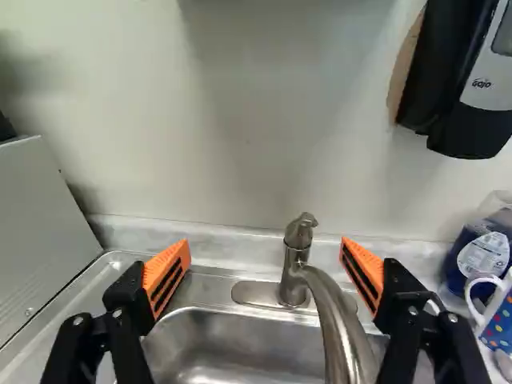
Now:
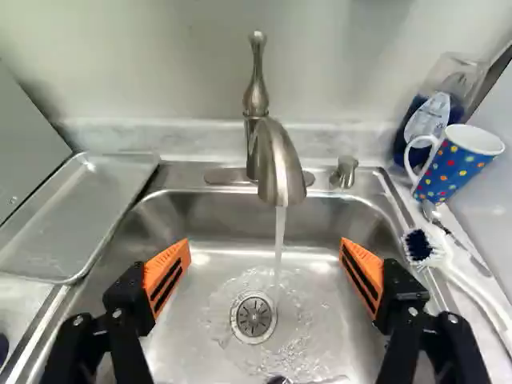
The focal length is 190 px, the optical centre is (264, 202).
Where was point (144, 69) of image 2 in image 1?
[190, 186]
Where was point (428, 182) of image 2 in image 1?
[499, 329]
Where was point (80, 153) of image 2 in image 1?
[109, 251]
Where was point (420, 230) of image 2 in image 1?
out of view
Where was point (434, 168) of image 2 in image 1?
[504, 315]
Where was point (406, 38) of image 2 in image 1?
[448, 176]
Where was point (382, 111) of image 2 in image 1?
[427, 233]
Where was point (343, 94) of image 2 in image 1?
[384, 216]
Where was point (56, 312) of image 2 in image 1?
out of view
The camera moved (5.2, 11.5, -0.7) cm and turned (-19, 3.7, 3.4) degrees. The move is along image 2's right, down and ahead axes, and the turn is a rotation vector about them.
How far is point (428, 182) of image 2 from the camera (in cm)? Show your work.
In image 1: (499, 329)
Lens distortion: too large to triangulate
Depth ≈ 36.5 cm
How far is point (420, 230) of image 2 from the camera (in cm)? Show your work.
In image 1: out of view, so can't triangulate
Depth ≈ 30.7 cm
